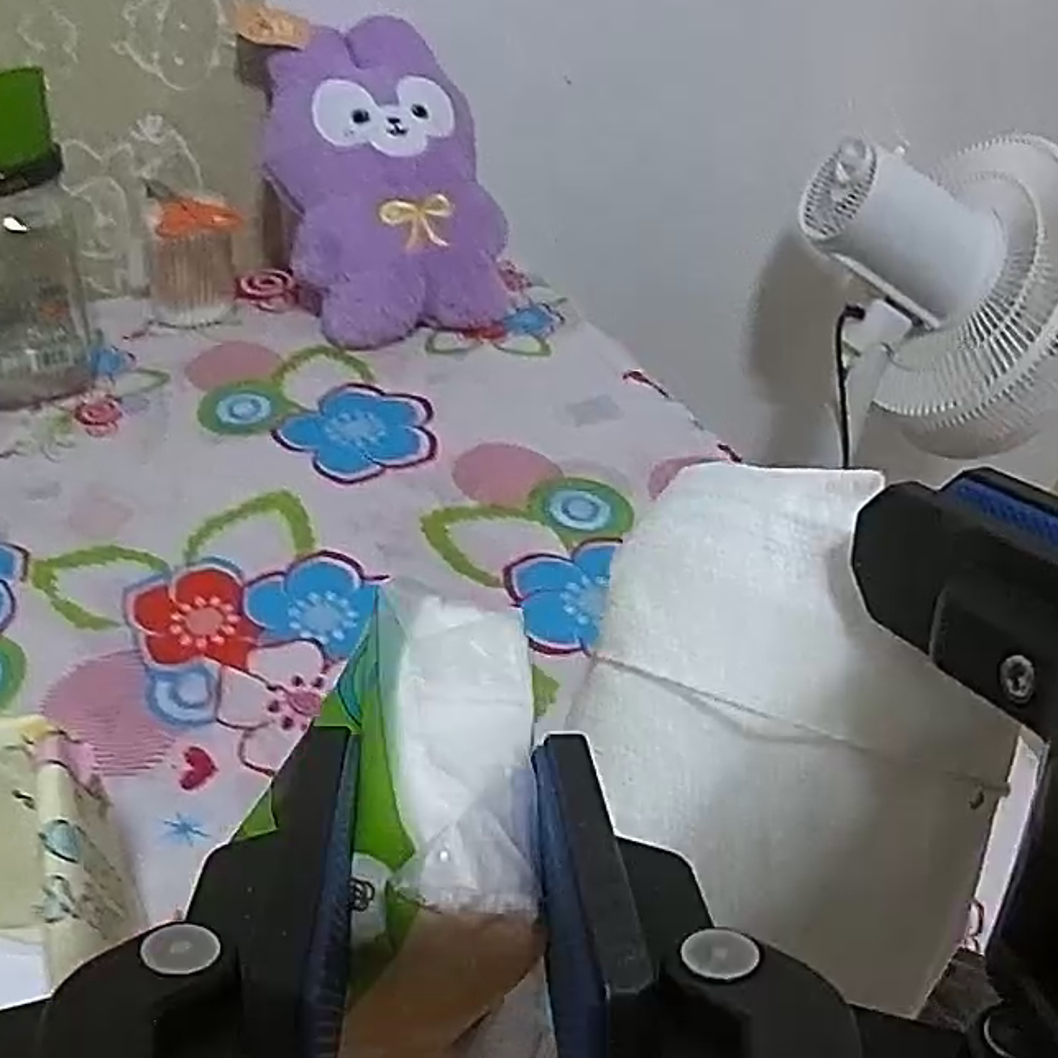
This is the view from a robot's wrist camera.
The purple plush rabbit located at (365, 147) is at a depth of 579 millimeters.
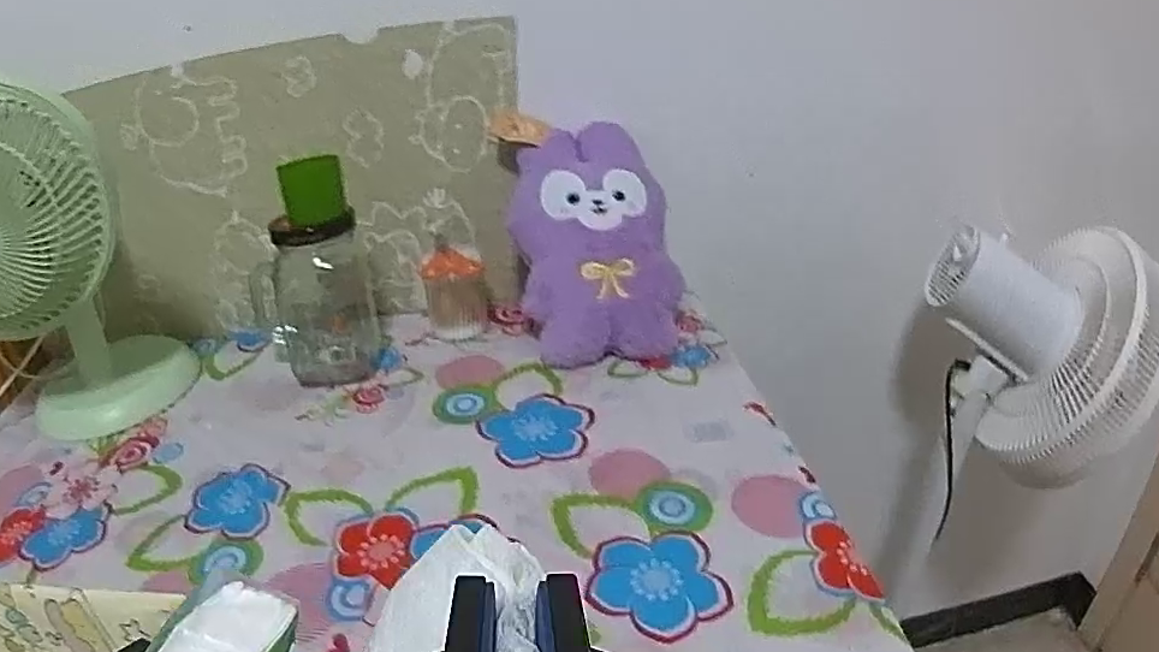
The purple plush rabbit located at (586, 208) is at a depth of 597 millimeters.
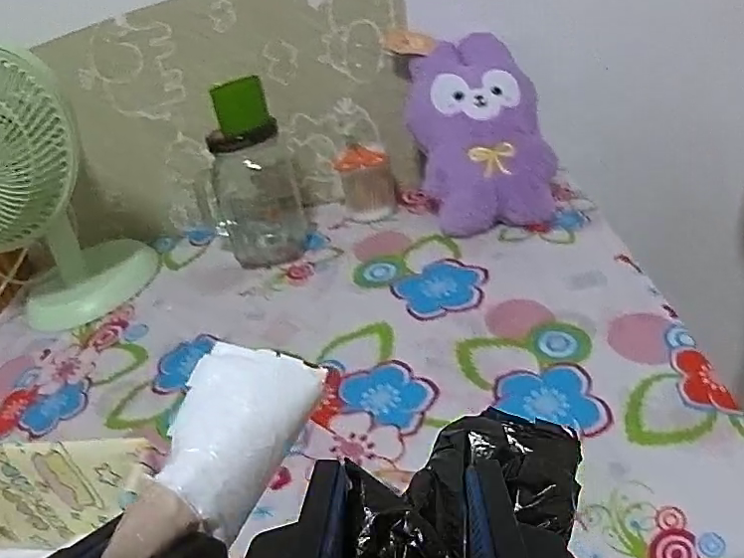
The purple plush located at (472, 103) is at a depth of 576 millimeters.
